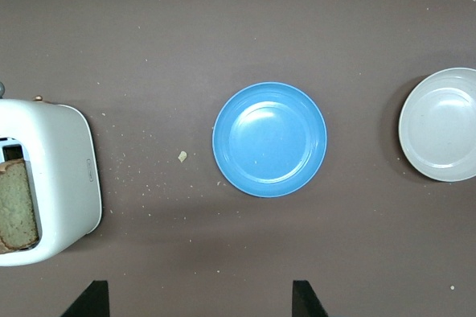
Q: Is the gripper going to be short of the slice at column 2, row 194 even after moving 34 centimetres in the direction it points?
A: No.
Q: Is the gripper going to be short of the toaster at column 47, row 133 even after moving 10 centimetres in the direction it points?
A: Yes.
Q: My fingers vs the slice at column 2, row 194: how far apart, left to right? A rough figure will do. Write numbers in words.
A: Twenty-four centimetres to the left.
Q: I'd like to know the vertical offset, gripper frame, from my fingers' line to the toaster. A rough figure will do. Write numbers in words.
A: Nine centimetres up.
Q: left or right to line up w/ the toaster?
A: Left.
